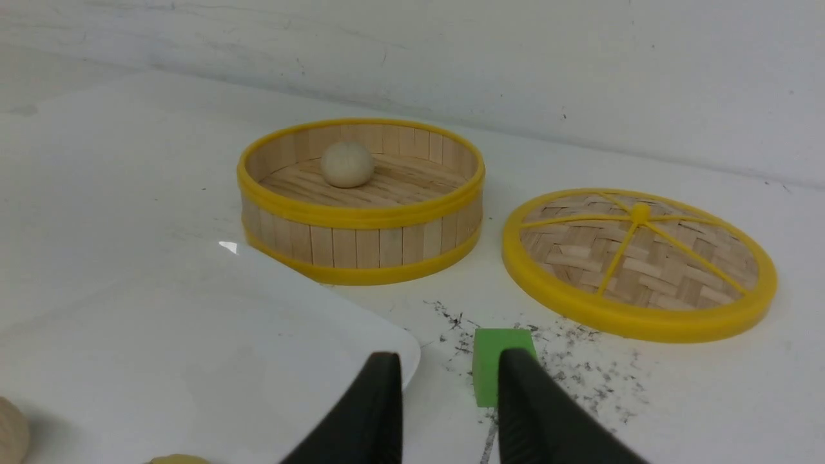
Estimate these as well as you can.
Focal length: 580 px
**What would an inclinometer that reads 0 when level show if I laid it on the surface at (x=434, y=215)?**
Roughly 87 deg

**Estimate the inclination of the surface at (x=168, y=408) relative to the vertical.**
Roughly 89 deg

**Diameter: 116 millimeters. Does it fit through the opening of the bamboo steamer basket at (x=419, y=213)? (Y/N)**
Y

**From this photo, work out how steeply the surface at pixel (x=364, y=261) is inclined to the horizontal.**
Roughly 90 deg

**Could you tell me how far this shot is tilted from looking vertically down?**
Roughly 61 deg

